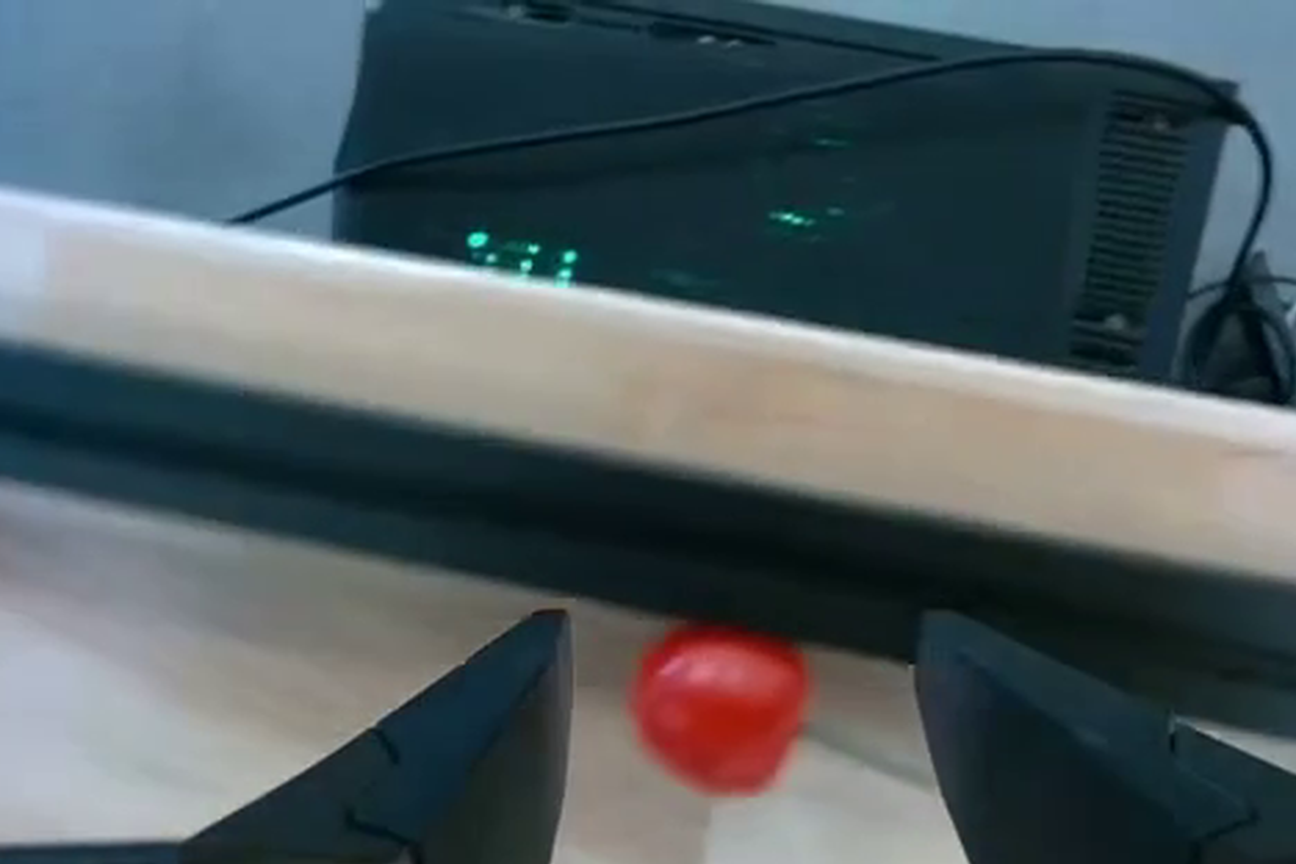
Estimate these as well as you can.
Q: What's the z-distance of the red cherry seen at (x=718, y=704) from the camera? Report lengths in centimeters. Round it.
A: 13 cm.
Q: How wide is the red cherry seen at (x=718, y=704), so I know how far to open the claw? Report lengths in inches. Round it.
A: 1 in.
